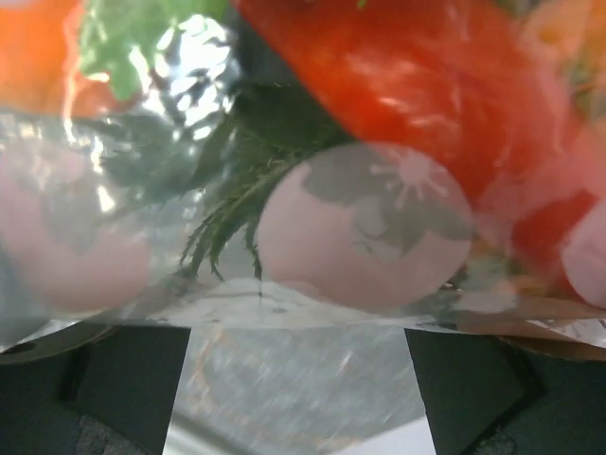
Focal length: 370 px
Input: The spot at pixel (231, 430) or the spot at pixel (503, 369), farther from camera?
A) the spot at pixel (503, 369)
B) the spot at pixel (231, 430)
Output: B
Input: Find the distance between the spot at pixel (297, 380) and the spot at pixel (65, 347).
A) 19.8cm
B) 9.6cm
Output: A
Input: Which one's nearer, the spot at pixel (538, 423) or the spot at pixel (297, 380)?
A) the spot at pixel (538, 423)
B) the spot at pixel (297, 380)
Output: A
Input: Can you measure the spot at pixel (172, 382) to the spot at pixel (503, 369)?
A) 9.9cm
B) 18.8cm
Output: A
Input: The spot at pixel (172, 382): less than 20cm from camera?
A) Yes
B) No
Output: A
